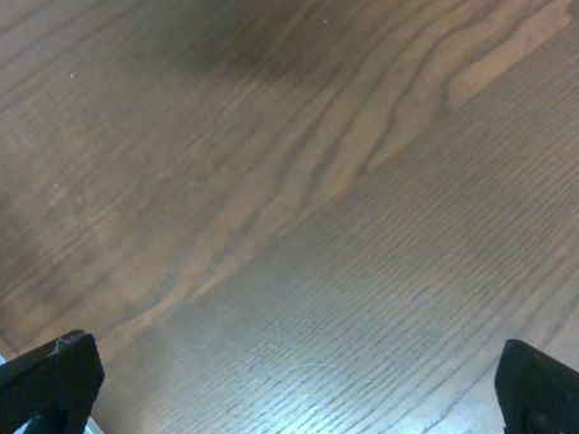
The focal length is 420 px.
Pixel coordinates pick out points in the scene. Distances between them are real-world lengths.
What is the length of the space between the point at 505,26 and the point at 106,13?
27.9cm

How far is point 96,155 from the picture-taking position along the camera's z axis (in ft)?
0.973

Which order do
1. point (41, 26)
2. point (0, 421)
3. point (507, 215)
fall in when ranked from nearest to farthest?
point (0, 421) → point (507, 215) → point (41, 26)

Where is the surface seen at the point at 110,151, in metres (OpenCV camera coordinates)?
(-0.127, -0.046, 0.296)

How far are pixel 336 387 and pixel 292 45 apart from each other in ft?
0.782

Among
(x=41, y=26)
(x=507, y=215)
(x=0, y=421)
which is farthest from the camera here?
(x=41, y=26)

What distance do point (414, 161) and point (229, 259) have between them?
0.143 metres

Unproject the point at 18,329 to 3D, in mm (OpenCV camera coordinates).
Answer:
(-195, 82, 298)

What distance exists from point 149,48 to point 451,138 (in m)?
0.221

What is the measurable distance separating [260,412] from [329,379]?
0.054m

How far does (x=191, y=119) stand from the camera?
0.960 feet

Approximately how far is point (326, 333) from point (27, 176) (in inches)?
9.50

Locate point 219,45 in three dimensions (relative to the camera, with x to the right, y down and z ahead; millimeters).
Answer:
(-49, -121, 292)

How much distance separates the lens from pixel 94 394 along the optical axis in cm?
9.6

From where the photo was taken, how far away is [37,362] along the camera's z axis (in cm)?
7.8

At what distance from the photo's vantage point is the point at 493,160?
279 millimetres

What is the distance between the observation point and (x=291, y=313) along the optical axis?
28.7 cm

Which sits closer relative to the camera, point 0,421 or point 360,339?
point 0,421

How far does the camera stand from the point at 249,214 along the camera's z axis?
28.9 cm

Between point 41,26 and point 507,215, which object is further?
point 41,26

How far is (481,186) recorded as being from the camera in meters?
0.280

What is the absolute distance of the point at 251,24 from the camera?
11.45 inches
